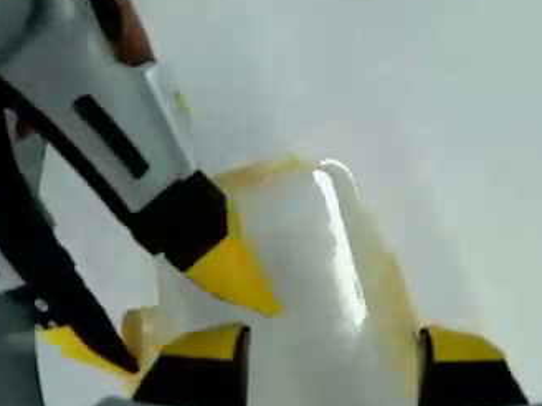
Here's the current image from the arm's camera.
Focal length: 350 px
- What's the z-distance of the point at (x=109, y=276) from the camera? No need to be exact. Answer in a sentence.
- Seen from the camera, the point at (x=109, y=276) lies at a depth of 11 in.
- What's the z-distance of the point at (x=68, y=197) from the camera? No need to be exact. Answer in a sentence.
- Seen from the camera, the point at (x=68, y=197) lies at a depth of 13 in.
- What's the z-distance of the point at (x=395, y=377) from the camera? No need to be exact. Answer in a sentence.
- Seen from the camera, the point at (x=395, y=377) lies at a depth of 7 in.
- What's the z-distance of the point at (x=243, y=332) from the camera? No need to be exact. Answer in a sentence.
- Seen from the camera, the point at (x=243, y=332) lies at a depth of 4 in.
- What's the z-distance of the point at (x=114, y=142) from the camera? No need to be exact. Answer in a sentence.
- Seen from the camera, the point at (x=114, y=142) lies at a depth of 3 in.
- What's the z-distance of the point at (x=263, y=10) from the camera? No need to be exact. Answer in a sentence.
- Seen from the camera, the point at (x=263, y=10) lies at a depth of 13 in.
